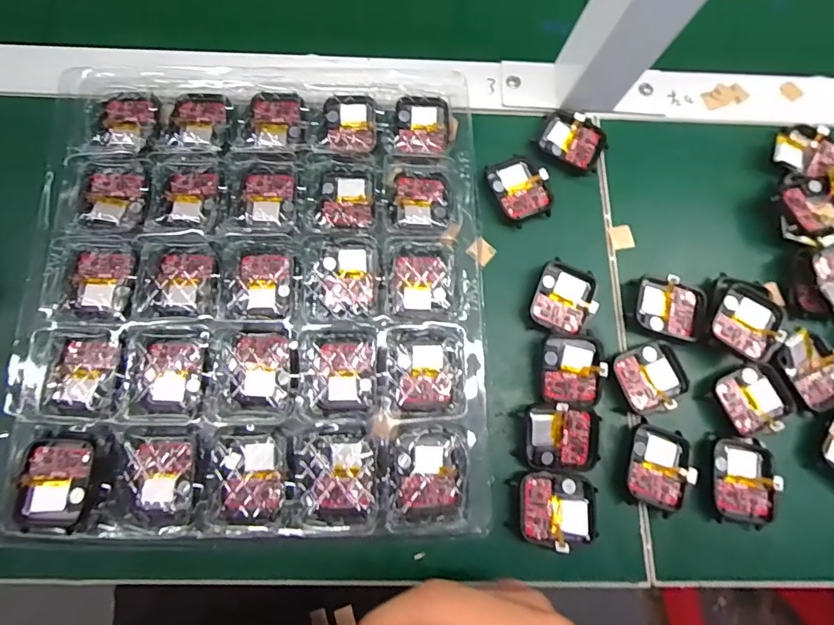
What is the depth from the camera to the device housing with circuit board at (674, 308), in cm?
29.3
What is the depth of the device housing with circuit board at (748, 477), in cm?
26.8
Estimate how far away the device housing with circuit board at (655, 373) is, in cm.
28.1
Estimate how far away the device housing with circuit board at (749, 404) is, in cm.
28.0
